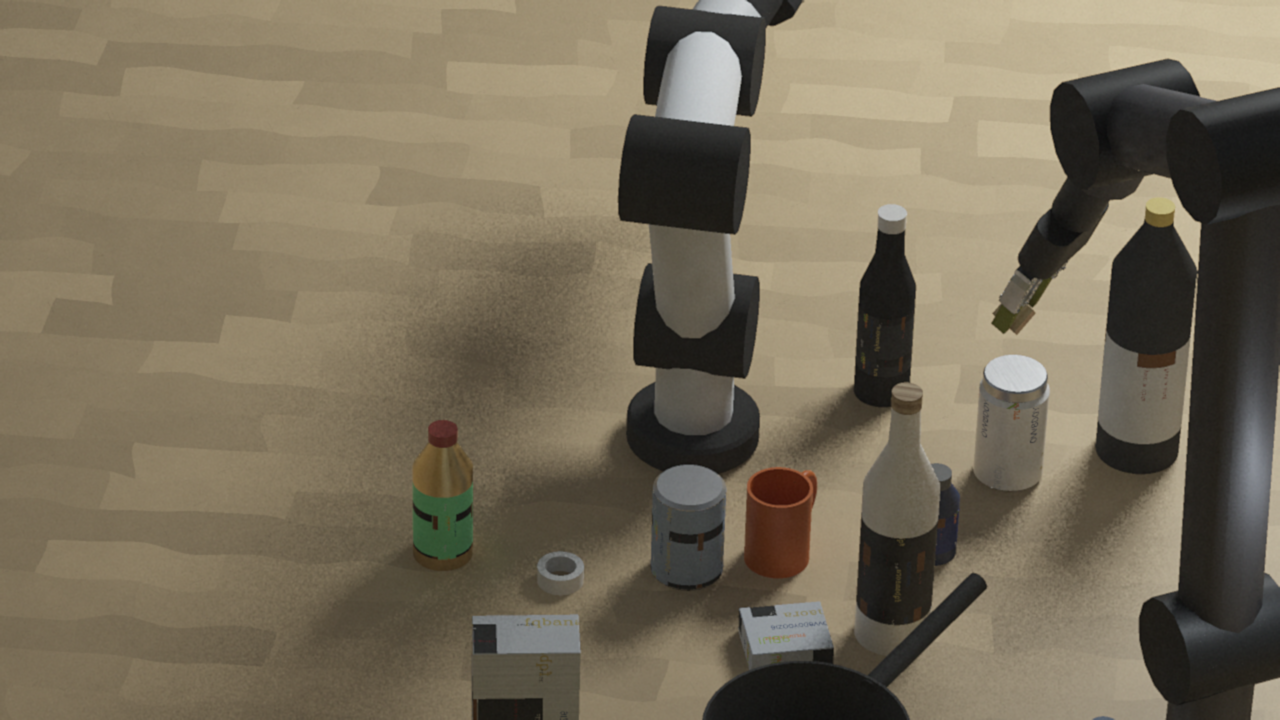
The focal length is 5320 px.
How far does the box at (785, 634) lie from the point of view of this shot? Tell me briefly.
I'd say 5.29 m.
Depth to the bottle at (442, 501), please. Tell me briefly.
Roughly 5.35 m from the viewpoint.
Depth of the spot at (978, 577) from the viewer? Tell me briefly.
5.18 m from the camera.
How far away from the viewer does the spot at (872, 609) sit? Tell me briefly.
Somewhere near 5.28 m.
